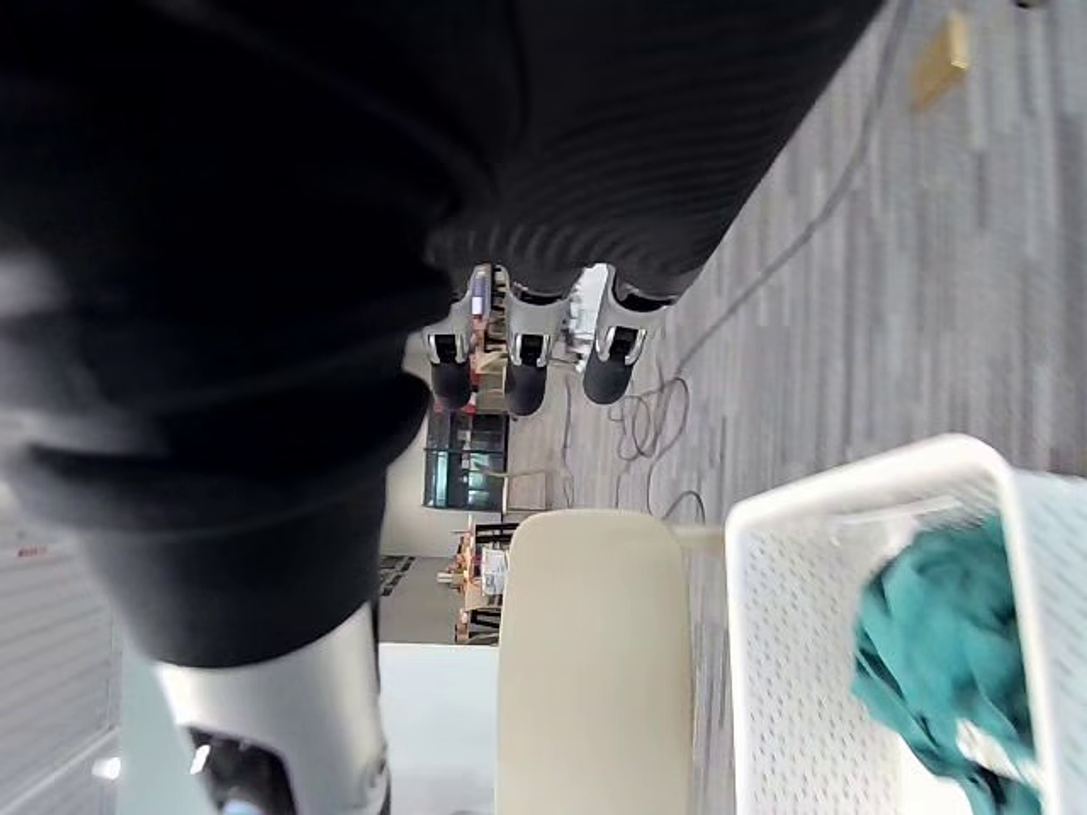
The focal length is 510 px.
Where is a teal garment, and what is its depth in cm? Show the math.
Pixel: (938, 632)
Edge pixels: (918, 536), (952, 776)
Span in pixels = sqrt((952 - 918)^2 + (776 - 536)^2) = 242 px
Physical span ≈ 15.2 cm
Distance = focal length * physical span / span in pixels = 510 * 15.2 / 242 = 32.0 cm
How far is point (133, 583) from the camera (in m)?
0.05
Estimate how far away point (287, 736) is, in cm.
6.3
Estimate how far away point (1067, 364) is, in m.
0.67
